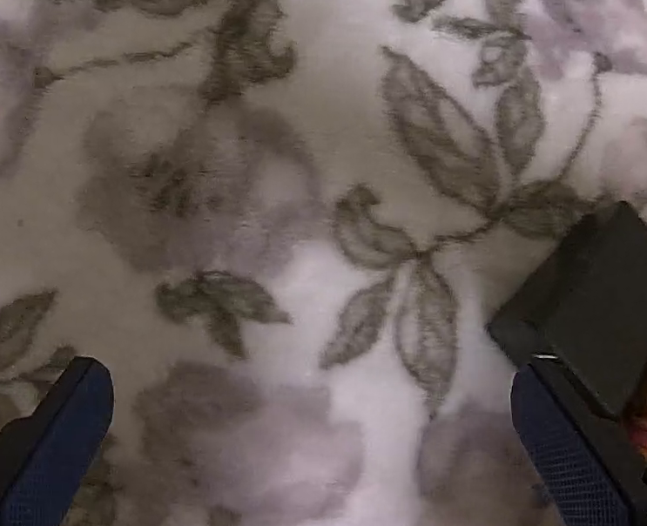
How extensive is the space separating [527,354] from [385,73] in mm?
94

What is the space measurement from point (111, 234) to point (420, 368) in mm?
96

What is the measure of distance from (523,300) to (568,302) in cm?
1.5

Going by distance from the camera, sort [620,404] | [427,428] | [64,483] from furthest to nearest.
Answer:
[427,428] > [620,404] > [64,483]

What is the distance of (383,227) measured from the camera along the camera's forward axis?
15.2cm

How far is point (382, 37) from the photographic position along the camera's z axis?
6.28 inches

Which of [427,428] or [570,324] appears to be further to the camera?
[427,428]

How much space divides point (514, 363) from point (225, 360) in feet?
0.28

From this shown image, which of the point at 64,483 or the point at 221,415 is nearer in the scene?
the point at 64,483

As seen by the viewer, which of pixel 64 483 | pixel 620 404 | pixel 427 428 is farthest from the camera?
pixel 427 428

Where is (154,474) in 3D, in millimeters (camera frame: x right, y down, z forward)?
(-47, 60, 138)

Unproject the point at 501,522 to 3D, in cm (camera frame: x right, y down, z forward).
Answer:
(5.5, 8.1, 14.6)

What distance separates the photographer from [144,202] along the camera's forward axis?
147mm

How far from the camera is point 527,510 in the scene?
14.7 centimetres

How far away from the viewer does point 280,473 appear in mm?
142

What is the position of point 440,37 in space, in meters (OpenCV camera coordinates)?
(0.039, -0.073, 0.162)

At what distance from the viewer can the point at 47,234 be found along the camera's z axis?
0.14m

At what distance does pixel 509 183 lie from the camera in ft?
0.52

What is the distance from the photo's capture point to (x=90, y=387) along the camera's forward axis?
10.2cm

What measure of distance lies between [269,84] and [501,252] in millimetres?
86

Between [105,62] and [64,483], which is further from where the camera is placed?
[105,62]

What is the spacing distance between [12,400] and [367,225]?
118 millimetres

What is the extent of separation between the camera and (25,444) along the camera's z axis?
0.08 metres
